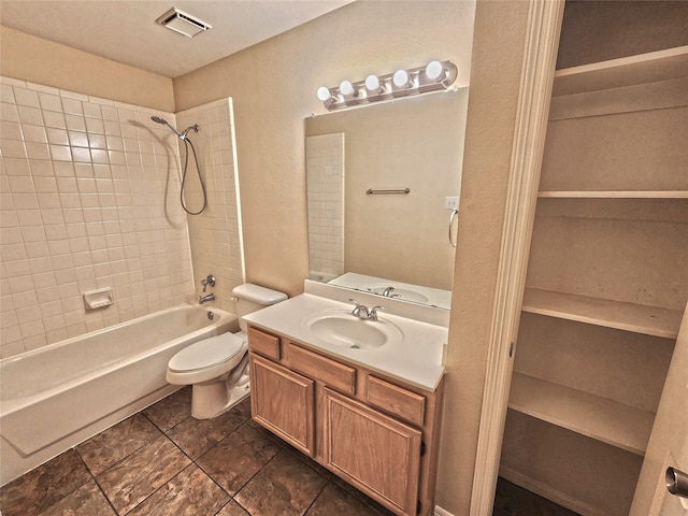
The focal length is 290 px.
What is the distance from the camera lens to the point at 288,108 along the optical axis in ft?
5.87

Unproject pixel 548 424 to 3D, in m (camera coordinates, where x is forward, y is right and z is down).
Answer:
(1.33, 0.94, 0.76)

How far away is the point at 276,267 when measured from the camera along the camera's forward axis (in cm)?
213

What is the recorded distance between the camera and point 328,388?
1.29m

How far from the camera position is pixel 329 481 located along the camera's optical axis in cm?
147

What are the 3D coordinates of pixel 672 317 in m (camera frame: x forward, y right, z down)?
(0.97, 1.09, 0.20)

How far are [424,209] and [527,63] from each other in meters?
0.70

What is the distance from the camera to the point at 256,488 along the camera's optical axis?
143 cm

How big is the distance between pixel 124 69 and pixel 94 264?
1468 millimetres

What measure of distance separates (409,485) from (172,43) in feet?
8.89

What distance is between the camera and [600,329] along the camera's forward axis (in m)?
1.15

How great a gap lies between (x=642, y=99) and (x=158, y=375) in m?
2.83

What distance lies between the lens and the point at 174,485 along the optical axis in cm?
145

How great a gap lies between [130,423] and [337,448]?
1450 mm

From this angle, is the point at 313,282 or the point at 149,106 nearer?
the point at 313,282

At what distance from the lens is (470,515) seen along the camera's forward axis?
3.87ft

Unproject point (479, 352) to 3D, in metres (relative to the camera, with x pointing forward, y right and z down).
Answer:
(1.04, 0.49, 0.34)

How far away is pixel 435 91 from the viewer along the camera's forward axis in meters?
1.32

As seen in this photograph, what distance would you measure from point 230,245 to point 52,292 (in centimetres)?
120

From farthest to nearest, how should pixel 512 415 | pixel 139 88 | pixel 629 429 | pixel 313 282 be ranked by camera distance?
pixel 139 88, pixel 313 282, pixel 512 415, pixel 629 429

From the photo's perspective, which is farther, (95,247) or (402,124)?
(95,247)

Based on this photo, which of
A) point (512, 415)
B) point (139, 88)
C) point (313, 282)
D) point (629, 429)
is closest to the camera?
point (629, 429)

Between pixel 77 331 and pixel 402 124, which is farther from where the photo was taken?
pixel 77 331
